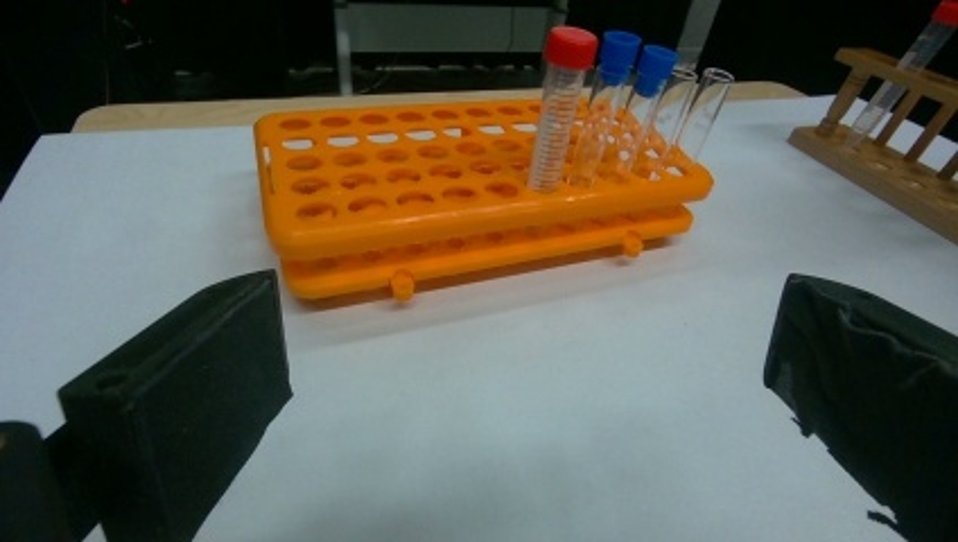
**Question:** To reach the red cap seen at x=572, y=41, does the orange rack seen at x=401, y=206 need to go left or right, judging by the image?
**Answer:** right

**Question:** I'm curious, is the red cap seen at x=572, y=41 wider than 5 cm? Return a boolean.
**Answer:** False

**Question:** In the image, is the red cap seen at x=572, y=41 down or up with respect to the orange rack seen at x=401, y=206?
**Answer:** up

